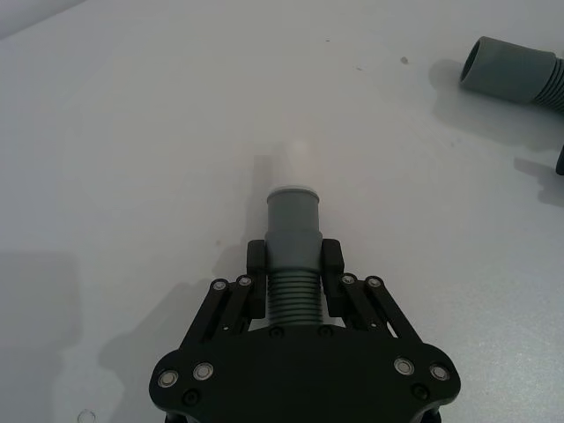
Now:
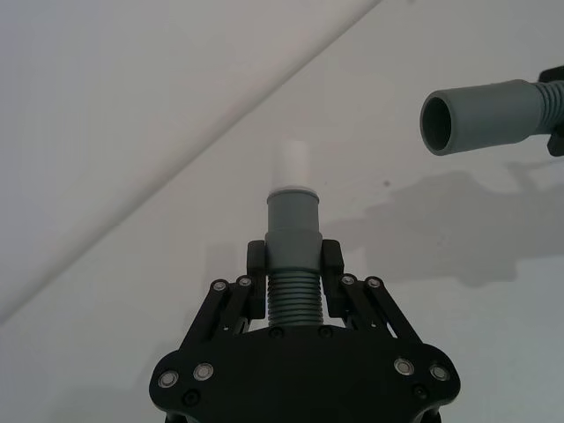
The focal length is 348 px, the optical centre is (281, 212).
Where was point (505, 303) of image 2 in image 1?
[511, 232]
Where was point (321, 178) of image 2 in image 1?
[328, 34]
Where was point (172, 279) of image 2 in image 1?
[98, 107]
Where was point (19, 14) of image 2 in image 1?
out of view
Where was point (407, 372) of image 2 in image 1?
on the gripper
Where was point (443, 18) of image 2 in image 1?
out of view
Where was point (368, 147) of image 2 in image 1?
[395, 15]
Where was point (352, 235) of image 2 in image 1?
[352, 112]
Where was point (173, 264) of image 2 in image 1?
[104, 88]
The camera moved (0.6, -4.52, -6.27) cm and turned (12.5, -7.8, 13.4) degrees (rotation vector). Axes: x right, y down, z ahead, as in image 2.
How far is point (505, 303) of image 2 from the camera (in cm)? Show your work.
In image 1: (511, 232)
Lens distortion: small
With the camera's turn undone = (511, 232) rotated by (-12.5, 7.8, -13.4) degrees = (600, 248)
Disparity in x = 600 - 505 = 95 px
Pixels from centre = 600 - 281 = 319 px
Depth = (focal length * move right - pixels from centre * move ahead) / disparity = (348 * 0.6 - 319 * (-6.27)) / 95 = (208.8 - (-2000.13)) / 95 = 2208.93 / 95 = 23.3 cm
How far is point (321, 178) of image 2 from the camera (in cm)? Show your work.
In image 1: (328, 34)
Lens distortion: small
With the camera's turn undone = (328, 34) rotated by (-12.5, 7.8, -13.4) degrees = (339, 108)
Disparity in y = 108 - 178 = -70 px
Pixels from centre = 108 - 212 = -104 px
Depth = (focal length * move down - pixels from centre * move ahead) / disparity = (348 * (-4.52) - (-104) * (-6.27)) / (-70) = (-1572.96 - 652.08) / (-70) = -2225.04 / (-70) = 31.8 cm
